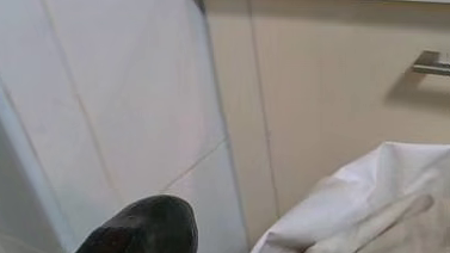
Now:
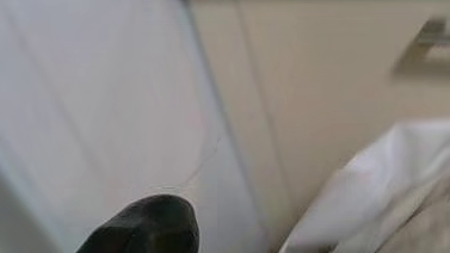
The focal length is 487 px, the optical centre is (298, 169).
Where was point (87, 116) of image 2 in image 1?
[97, 100]
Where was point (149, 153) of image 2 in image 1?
[149, 145]
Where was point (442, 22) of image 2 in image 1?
[436, 53]
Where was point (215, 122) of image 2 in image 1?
[215, 127]
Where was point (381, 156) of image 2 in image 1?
[366, 170]
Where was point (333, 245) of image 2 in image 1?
[311, 243]
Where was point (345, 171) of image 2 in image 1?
[331, 178]
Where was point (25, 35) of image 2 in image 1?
[53, 16]
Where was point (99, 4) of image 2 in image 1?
out of view
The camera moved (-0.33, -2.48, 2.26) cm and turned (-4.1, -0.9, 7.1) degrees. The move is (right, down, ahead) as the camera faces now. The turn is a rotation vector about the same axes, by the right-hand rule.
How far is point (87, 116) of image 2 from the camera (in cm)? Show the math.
Match in image 1: (97, 100)
Lens distortion: small
Without the rotation = (97, 100) rotated by (4.1, 0.9, -7.1) degrees = (95, 90)
Parallax in y = 90 - 116 = -26 px
Pixels from centre = 90 - 169 = -79 px
Depth = (focal length · move down - pixels from centre · move ahead) / parallax = (487 · (-2.48) - (-79) · 2.26) / (-26) = (-1207.76 - (-178.54)) / (-26) = -1029.22 / (-26) = 39.6 cm
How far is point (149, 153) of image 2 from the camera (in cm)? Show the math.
Match in image 1: (149, 145)
Lens distortion: small
Without the rotation = (149, 145) rotated by (4.1, 0.9, -7.1) degrees = (153, 128)
Parallax in y = 128 - 153 = -25 px
Pixels from centre = 128 - 169 = -41 px
Depth = (focal length · move down - pixels from centre · move ahead) / parallax = (487 · (-2.48) - (-41) · 2.26) / (-25) = (-1207.76 - (-92.66)) / (-25) = -1115.1 / (-25) = 44.6 cm
